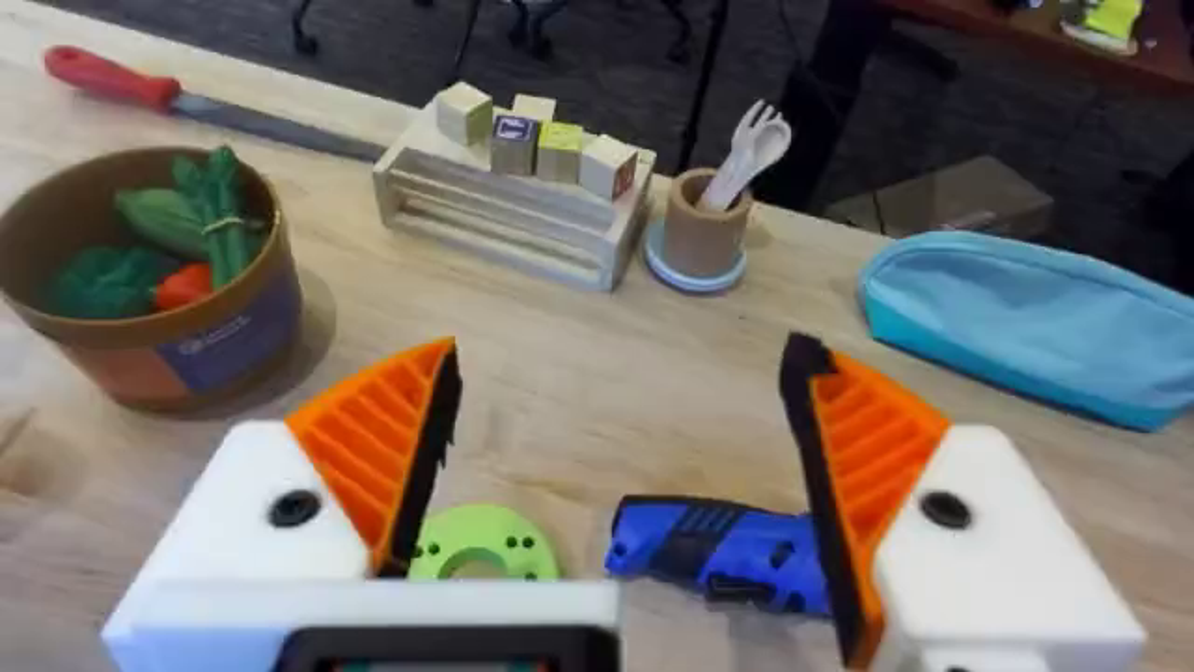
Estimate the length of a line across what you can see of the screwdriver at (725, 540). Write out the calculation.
True span ≈ 5.0 cm
Edge pixels: (716, 600), (731, 502)
Span in the image = √((731 - 716)² + (600 - 502)²) = 99 px
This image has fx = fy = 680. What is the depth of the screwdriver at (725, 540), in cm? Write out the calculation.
Depth = focal length · true span / span in the image = 680 · 5.0 / 99 = 34.3 cm
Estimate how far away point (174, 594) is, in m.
0.100
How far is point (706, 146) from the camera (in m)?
2.096
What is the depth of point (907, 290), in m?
0.483
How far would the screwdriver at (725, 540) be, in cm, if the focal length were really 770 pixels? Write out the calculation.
Depth = focal length · true span / span in the image = 770 · 5.0 / 99 = 38.9 cm
